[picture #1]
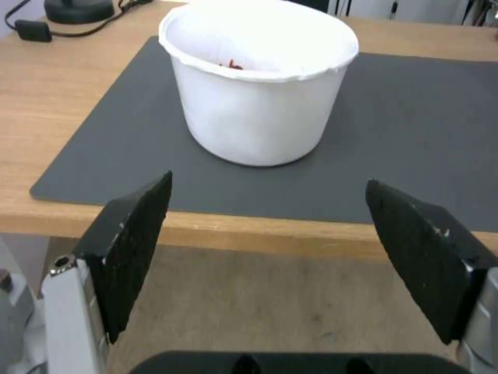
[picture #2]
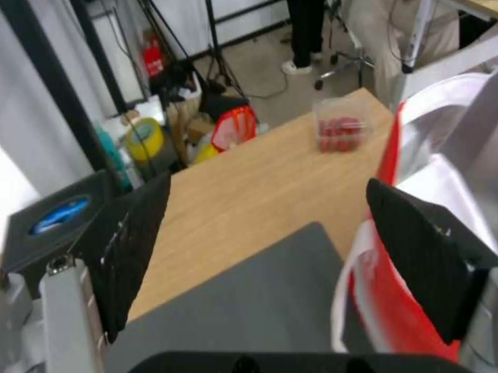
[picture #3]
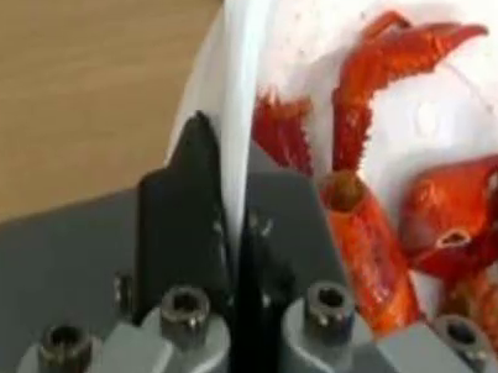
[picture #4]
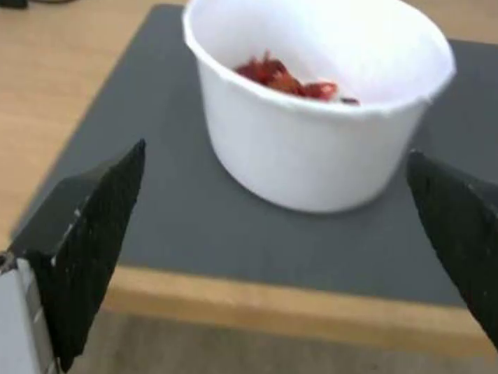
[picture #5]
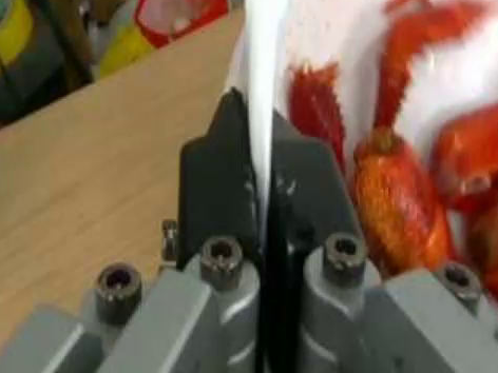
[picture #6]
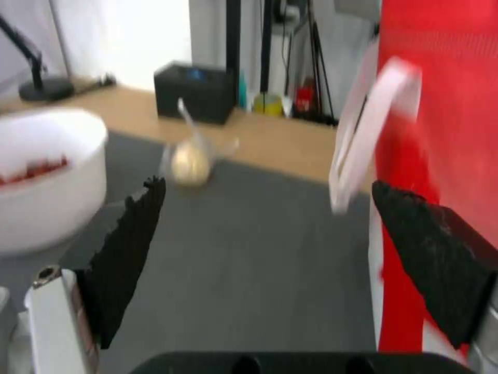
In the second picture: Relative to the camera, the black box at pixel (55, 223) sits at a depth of 50.8 centimetres.
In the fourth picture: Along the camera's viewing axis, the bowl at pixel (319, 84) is 38.8 centimetres out.
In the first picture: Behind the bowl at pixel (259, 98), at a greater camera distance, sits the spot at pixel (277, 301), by 83.8 centimetres.
